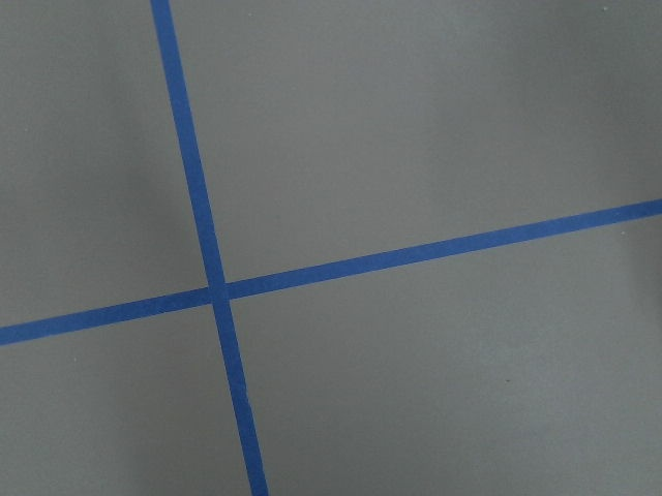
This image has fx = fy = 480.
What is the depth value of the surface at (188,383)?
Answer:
11 inches
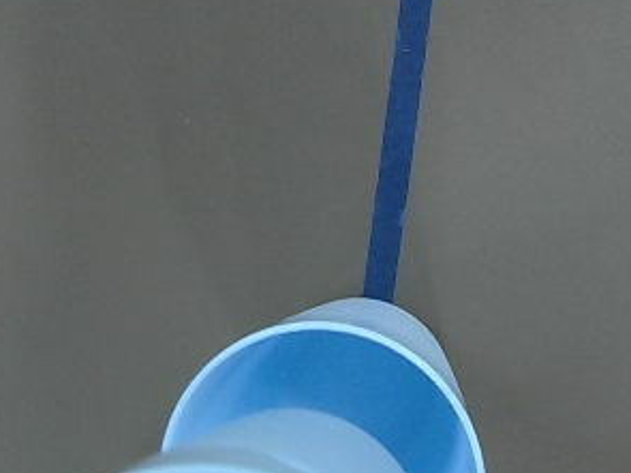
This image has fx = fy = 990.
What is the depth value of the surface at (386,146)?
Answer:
12 inches
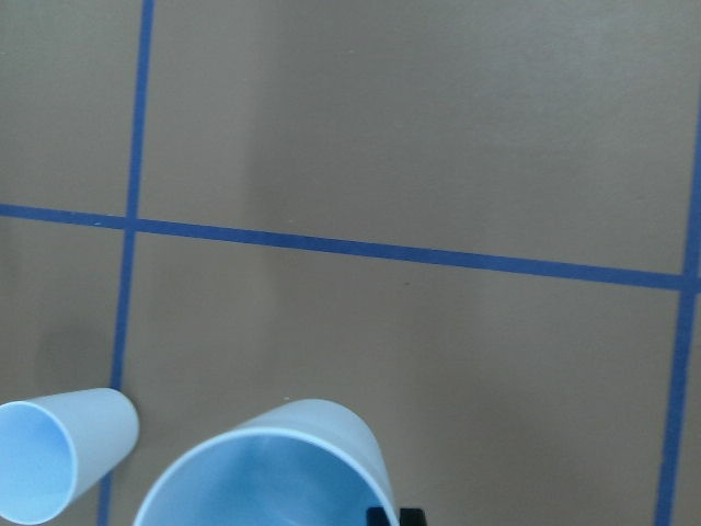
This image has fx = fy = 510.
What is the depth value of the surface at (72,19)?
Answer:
16 inches
